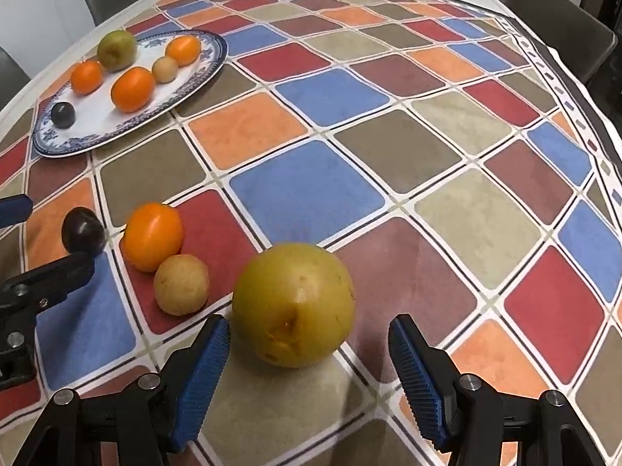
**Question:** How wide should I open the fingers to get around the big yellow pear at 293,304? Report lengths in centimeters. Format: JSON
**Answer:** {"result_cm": 4.4}

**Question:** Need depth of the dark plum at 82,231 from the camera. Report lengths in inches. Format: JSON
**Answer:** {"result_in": 5.5}

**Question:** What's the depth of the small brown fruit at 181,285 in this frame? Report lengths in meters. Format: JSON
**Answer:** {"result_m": 0.123}

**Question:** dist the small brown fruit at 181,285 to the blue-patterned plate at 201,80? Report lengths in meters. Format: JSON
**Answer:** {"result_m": 0.176}

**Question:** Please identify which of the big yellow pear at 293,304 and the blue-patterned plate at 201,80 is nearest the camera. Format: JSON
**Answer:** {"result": "big yellow pear"}

